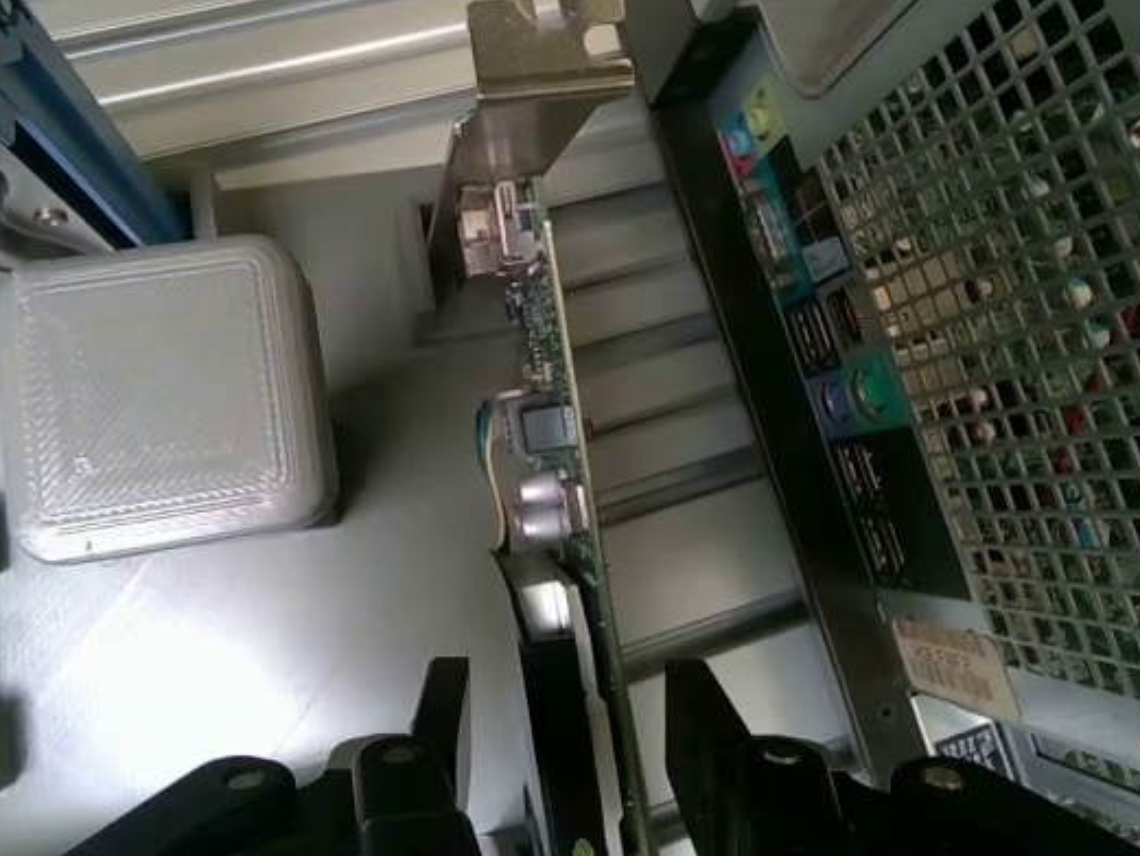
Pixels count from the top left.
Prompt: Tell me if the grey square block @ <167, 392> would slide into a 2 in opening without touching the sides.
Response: yes

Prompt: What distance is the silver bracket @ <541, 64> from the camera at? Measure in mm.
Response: The silver bracket @ <541, 64> sits 99 mm from the camera.

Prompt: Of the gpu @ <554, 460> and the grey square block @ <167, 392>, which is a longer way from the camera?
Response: Between the gpu @ <554, 460> and the grey square block @ <167, 392>, the one lying at greater depth is the gpu.

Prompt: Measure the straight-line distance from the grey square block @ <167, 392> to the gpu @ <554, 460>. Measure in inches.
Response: The grey square block @ <167, 392> and the gpu @ <554, 460> are 3.0 in apart.

